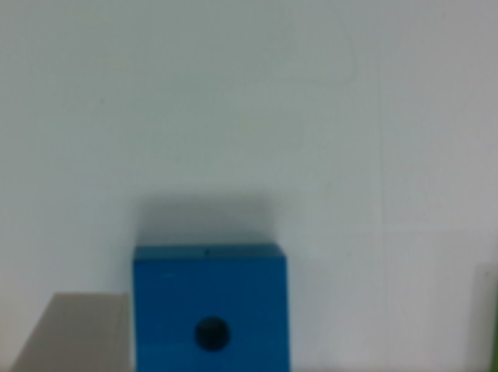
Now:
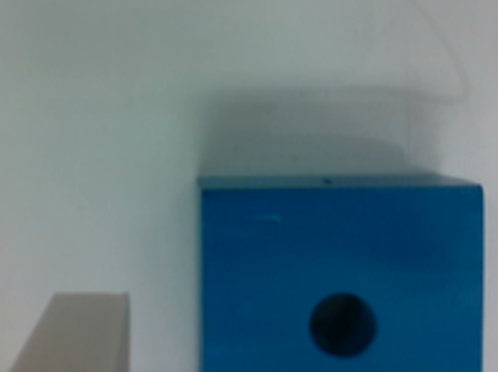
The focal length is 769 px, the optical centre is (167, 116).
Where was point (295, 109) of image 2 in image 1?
[192, 206]
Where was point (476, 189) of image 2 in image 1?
[282, 259]
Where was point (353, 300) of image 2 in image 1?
[219, 320]
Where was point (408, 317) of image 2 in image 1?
[247, 329]
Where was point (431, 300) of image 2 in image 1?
[260, 319]
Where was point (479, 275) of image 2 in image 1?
[285, 305]
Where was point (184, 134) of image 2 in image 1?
[128, 222]
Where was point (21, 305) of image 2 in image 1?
[33, 322]
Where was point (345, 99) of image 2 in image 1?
[221, 200]
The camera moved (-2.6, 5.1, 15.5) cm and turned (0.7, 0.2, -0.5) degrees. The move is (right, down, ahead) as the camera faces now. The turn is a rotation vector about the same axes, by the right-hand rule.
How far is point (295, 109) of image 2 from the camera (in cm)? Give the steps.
Same point in image 1: (192, 206)
Lens distortion: small
Corrected for the turn = (192, 206) rotated by (-0.7, -0.2, 0.5) degrees = (189, 216)
Shift in y = 216 - 109 = 107 px
Pixels from centre = 216 - 116 = 100 px
Depth = (focal length * move down - pixels from centre * move ahead) / shift = (769 * 5.1 - 100 * 15.5) / 107 = (3921.9 - 1550) / 107 = 2371.9 / 107 = 22.2 cm
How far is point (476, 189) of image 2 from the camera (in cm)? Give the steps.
Same point in image 1: (282, 259)
Lens distortion: small
Corrected for the turn = (282, 259) rotated by (-0.7, -0.2, 0.5) degrees = (278, 270)
Shift in x = 278 - 476 = -198 px
Pixels from centre = 278 - 167 = 111 px
Depth = (focal length * move right - pixels from centre * move ahead) / shift = (769 * (-2.6) - 111 * 15.5) / (-198) = (-1999.4 - 1720.5) / (-198) = -3719.9 / (-198) = 18.8 cm
